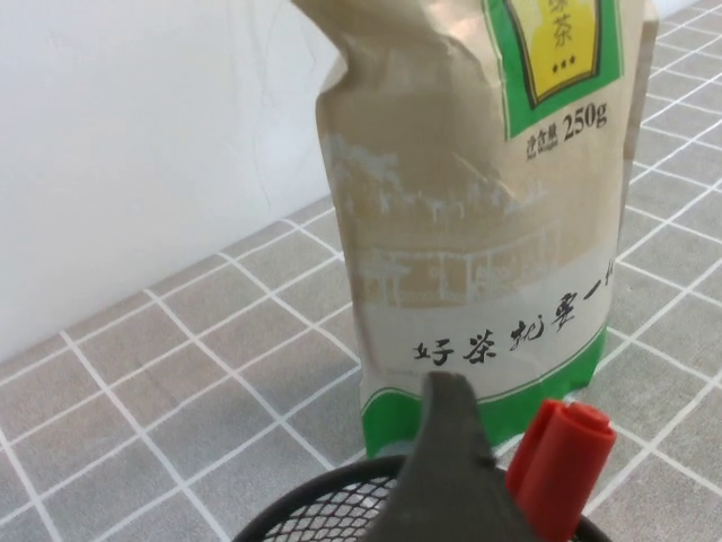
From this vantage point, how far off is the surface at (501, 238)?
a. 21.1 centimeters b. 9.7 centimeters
a. 21.1 centimeters
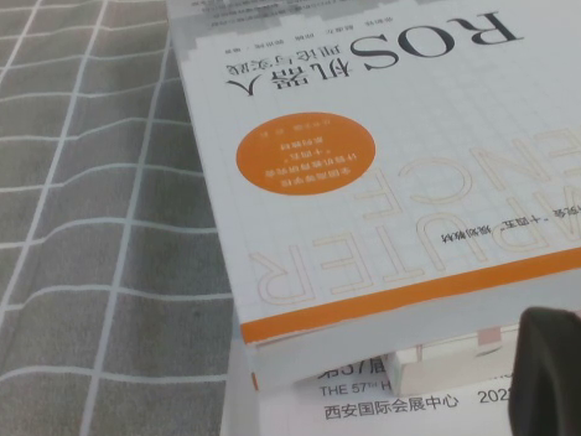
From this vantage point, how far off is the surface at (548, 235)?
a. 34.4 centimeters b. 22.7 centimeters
b. 22.7 centimeters
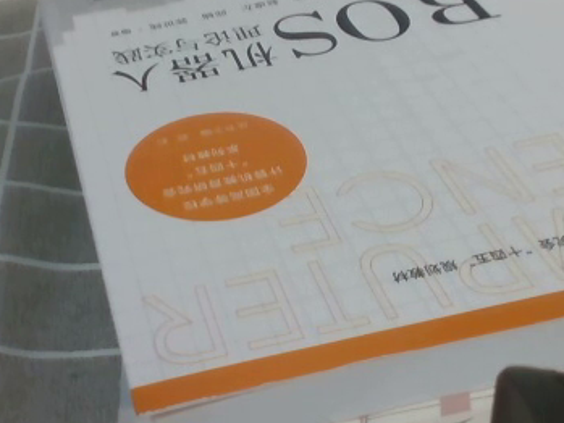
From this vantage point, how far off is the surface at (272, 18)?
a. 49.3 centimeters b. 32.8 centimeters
b. 32.8 centimeters
